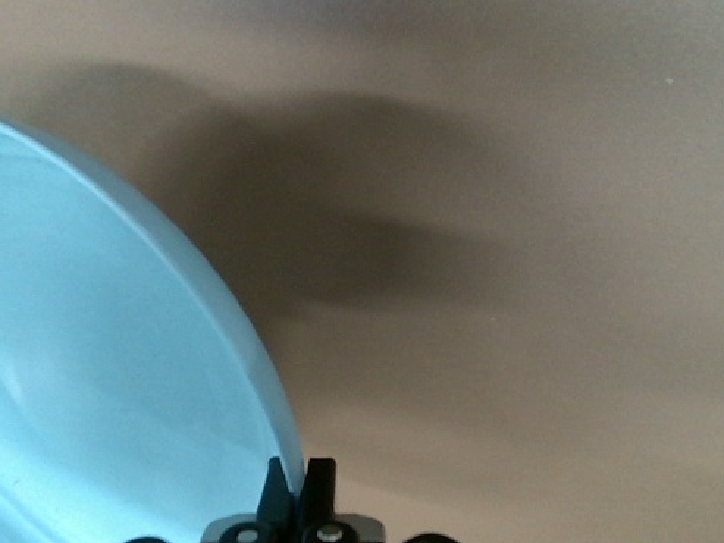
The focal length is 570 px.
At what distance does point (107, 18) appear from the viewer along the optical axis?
212mm

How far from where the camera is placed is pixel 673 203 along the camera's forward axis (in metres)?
0.192

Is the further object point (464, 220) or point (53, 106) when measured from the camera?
point (53, 106)

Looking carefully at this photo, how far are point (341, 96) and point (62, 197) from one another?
0.099 m

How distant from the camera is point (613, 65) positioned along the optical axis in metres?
0.176

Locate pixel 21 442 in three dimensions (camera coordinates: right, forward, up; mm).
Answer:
(-130, 210, -65)

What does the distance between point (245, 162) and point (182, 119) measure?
0.030 m

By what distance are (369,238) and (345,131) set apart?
44 millimetres

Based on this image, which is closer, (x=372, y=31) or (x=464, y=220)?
(x=372, y=31)

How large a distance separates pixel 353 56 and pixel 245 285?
0.372 ft

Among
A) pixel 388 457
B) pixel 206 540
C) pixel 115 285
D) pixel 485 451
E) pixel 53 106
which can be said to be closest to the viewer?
pixel 206 540

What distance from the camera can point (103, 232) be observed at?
158mm

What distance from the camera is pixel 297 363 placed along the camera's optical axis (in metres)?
0.273

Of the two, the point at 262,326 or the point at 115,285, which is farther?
the point at 262,326

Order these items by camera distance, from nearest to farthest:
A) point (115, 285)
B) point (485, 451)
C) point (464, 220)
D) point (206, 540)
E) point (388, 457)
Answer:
point (206, 540) < point (115, 285) < point (464, 220) < point (485, 451) < point (388, 457)

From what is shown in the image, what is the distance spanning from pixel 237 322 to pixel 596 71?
0.133 meters

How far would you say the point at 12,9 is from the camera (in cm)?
22.0

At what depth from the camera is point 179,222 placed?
250 millimetres

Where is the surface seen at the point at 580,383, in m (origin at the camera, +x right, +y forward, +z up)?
(0.090, 0.237, -0.046)

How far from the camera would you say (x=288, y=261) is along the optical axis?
24.5 centimetres

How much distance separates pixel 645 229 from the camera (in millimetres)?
199

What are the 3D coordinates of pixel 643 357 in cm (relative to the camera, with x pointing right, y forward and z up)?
(10.9, 22.3, -3.3)

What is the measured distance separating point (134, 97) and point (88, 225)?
0.089 meters
